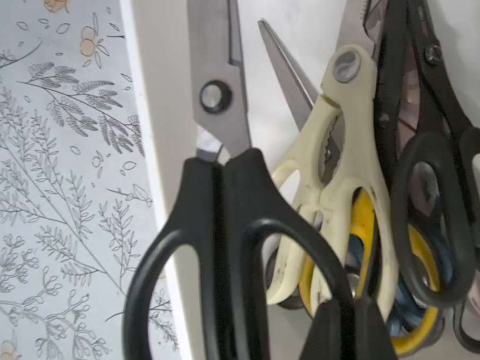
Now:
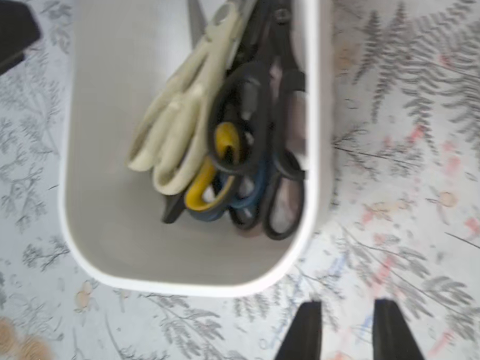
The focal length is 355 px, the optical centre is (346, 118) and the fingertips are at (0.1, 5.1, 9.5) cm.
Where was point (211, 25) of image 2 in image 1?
[331, 80]
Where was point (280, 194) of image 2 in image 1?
[469, 293]
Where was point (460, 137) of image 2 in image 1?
out of view
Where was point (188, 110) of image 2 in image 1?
[341, 217]
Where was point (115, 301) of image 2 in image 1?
out of view
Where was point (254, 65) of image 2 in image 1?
[428, 139]
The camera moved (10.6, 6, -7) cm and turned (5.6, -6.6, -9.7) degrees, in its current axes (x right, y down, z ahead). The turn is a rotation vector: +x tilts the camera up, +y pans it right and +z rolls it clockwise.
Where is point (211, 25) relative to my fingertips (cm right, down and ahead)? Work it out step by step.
In image 1: (331, 80)
Lens distortion: small
Without the rotation = (331, 80) rotated by (-5.6, 6.6, 9.7) degrees = (375, 116)
Parallax in x = 375 - 211 = 164 px
Pixels from centre = 375 - 346 = 29 px
Depth = (focal length * move right - pixels from centre * move ahead) / parallax = (355 * 10.6 - 29 * (-7)) / 164 = (3763 - (-203)) / 164 = 3966 / 164 = 24.2 cm
Right of the camera: about -9.2 cm
Down from the camera: about -5.9 cm
From the fingertips = (right, down, depth) - fingertips = (-9.2, -5.9, 24.2) - (0.1, 5.1, 9.5) = (-9.3, -11.0, 14.7) cm
Would the fingertips close on that exact spot? no
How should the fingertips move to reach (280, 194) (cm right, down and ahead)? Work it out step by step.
In image 1: (469, 293)
Lens distortion: small
Without the rotation = (469, 293) rotated by (-5.6, 6.6, 9.7) degrees = (487, 372)
Parallax in x = 487 - 280 = 207 px
Pixels from centre = 487 - 346 = 141 px
Depth = (focal length * move right - pixels from centre * move ahead) / parallax = (355 * 10.6 - 141 * (-7)) / 207 = (3763 - (-987)) / 207 = 4750 / 207 = 22.9 cm
Right of the camera: about -4.3 cm
Down from the camera: about 4.6 cm
From the fingertips = (right, down, depth) - fingertips = (-4.3, 4.6, 22.9) - (0.1, 5.1, 9.5) = (-4.4, -0.5, 13.4) cm
Would the fingertips close on that exact spot? no
